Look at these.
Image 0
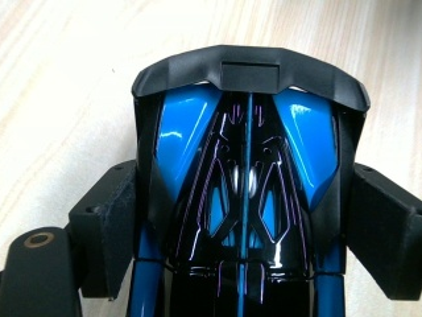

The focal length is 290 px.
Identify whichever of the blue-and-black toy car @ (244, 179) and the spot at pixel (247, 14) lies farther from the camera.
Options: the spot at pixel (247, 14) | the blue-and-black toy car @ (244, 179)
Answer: the spot at pixel (247, 14)
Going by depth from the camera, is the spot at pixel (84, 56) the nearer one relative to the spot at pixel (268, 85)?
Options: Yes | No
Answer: No
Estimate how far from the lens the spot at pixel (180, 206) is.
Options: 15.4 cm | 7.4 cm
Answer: 7.4 cm
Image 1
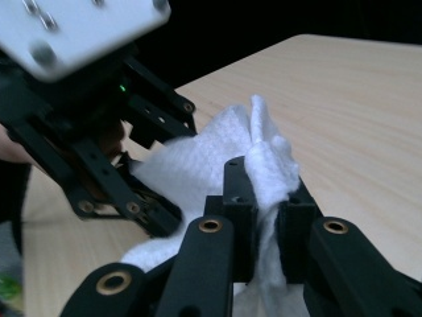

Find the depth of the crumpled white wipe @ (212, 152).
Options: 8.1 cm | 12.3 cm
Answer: 12.3 cm
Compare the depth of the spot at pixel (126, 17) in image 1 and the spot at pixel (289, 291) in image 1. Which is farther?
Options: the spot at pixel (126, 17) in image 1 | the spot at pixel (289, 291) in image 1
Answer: the spot at pixel (126, 17) in image 1
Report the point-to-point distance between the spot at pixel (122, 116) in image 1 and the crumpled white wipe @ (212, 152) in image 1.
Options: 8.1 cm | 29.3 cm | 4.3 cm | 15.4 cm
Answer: 8.1 cm
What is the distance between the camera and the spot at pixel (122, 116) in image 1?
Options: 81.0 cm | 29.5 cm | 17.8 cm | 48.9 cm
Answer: 17.8 cm
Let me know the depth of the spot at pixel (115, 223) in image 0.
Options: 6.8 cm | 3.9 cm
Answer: 6.8 cm
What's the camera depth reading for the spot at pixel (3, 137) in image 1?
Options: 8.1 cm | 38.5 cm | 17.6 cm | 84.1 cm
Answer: 17.6 cm
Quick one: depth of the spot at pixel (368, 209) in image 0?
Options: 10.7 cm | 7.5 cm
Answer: 7.5 cm
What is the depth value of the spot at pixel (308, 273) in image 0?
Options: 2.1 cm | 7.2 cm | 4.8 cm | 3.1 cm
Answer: 7.2 cm
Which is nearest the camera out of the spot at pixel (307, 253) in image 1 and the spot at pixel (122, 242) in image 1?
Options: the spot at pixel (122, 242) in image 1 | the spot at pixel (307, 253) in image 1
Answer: the spot at pixel (307, 253) in image 1
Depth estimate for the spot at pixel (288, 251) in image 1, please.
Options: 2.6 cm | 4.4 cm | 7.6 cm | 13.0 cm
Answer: 7.6 cm
